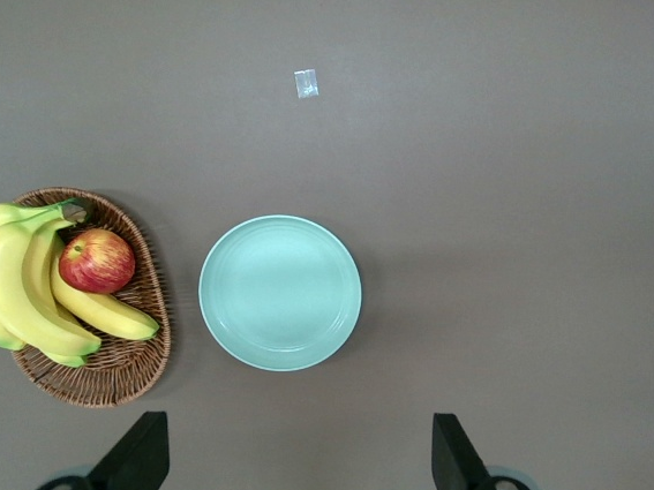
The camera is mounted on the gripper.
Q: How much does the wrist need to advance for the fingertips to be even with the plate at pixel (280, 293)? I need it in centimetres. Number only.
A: 39.8
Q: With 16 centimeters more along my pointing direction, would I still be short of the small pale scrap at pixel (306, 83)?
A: yes
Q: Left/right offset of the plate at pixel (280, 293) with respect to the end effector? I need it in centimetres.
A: 5.2 to the left
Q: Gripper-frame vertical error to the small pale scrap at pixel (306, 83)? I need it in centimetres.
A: 22.8 up
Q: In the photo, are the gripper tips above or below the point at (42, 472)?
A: above
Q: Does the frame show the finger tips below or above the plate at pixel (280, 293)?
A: below
